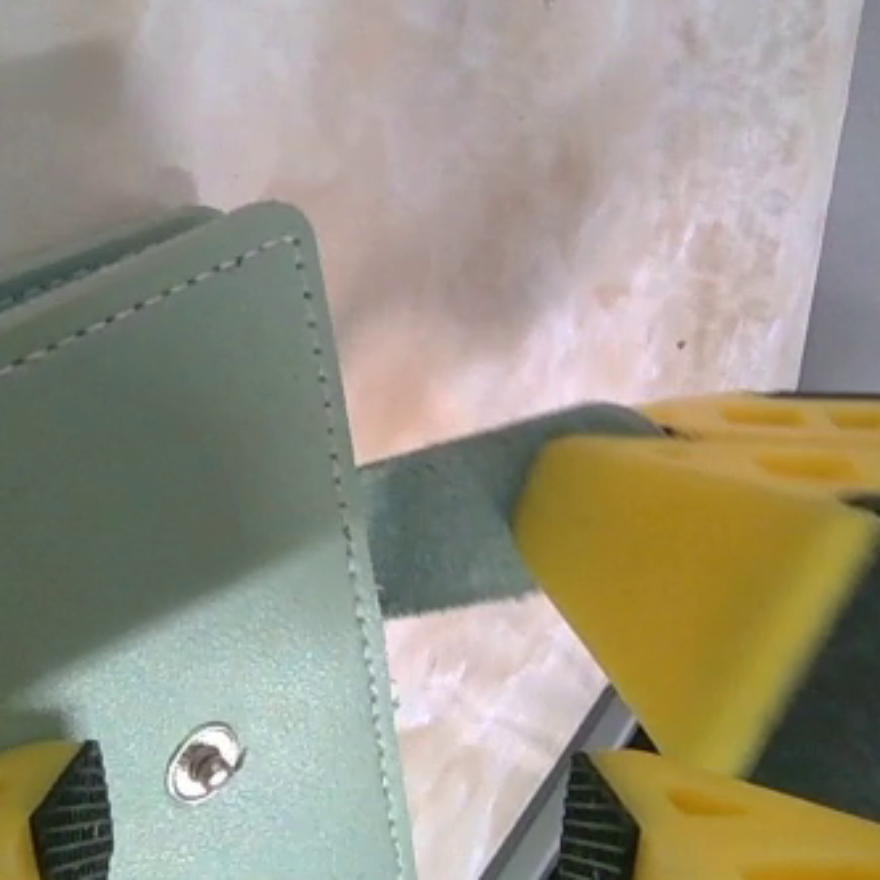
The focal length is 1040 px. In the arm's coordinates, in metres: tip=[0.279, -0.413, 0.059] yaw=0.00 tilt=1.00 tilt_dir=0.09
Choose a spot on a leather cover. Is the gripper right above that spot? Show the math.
Leather cover: at (43, 500)
Where the gripper would land: (197, 729)
Offset right in the image ≈ -0.012 m
Offset up in the image ≈ 0.028 m
Image right, in the arm's axes = (cos(yaw), sin(yaw)) = (cos(0.00), sin(0.00)) = (1.000, 0.000)
Image up, in the arm's axes = (-sin(yaw), cos(yaw)) = (0.000, 1.000)
Move = offset right × image right + offset up × image up = -0.012 × (1.000, 0.000) + 0.028 × (0.000, 1.000) = (-0.012, 0.028) m
Target = tip + move = (0.279, -0.413) + (-0.012, 0.028) = (0.267, -0.385) m
Length of the move = √((-0.012)² + 0.028²) = 0.030 m
Lined up (within 0.02 m)? 0.030 ≥ 0.02, so no
